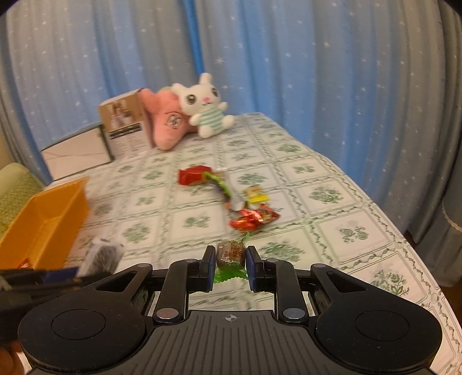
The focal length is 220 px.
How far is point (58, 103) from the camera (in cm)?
79.7
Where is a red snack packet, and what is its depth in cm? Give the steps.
Position in the image: (191, 176)
Edge pixels: (193, 166), (195, 184)
Apparent size = sqrt((195 - 193)^2 + (184 - 166)^2) = 18 px
Actual size: about 3.4 cm
Depth = focal length * actual size / apparent size = 220 * 3.4 / 18 = 41.6 cm
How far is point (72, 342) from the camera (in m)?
0.04
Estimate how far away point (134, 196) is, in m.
0.40
